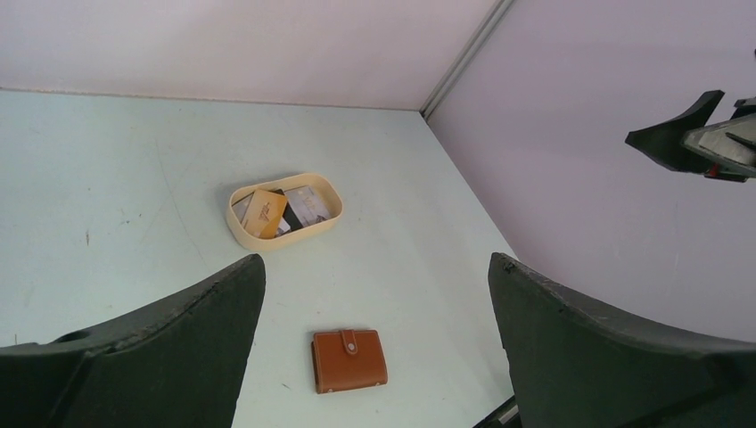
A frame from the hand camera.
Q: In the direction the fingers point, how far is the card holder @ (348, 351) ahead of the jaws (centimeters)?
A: 11.5
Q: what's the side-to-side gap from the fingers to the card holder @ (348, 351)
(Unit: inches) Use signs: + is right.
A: -1.7
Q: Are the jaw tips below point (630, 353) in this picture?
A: no
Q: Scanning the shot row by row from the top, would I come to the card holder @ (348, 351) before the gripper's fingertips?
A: no
